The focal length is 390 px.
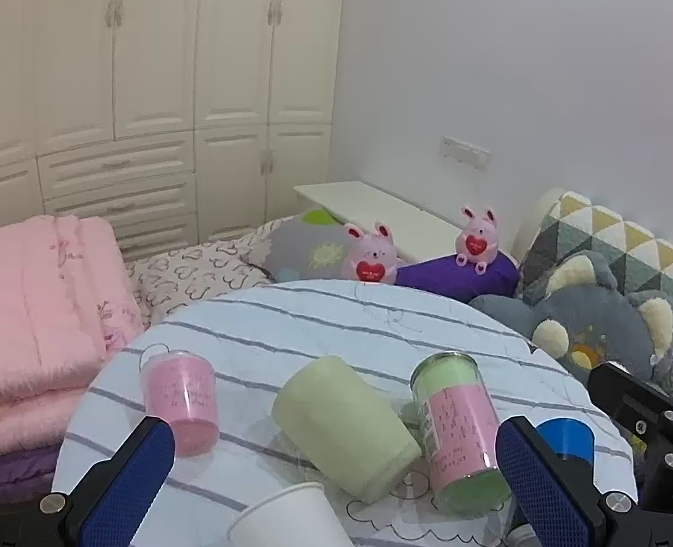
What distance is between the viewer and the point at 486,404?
11.18 inches

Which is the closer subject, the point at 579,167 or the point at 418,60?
the point at 579,167

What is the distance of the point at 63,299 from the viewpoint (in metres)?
0.76

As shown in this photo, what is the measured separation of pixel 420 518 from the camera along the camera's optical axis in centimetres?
24.9

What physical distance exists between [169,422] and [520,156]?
1.35 metres

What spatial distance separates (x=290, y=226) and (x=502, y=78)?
3.204ft

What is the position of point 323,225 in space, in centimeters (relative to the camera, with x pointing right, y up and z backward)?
(-4.7, 17.5, -142.2)

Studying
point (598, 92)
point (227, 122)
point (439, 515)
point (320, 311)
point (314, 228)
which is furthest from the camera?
point (227, 122)

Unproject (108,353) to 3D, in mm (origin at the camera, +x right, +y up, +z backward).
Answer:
(-495, -163, -727)

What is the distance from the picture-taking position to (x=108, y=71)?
54.26 inches

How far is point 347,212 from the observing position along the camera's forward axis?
1.57 meters

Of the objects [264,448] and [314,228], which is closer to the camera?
[264,448]

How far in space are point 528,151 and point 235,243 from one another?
121.8cm

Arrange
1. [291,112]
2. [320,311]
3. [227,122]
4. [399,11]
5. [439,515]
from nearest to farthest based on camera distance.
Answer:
1. [439,515]
2. [320,311]
3. [399,11]
4. [227,122]
5. [291,112]

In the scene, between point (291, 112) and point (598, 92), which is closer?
point (598, 92)

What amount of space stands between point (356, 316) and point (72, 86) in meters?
1.72

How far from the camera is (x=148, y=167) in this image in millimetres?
1699

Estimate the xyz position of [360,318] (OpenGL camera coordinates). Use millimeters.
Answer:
(29, -55, -482)

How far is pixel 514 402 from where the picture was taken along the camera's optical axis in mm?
367

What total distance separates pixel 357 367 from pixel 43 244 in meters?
1.11

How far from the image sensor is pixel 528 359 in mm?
433

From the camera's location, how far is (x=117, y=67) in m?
1.39

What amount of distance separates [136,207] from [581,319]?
1.89 metres
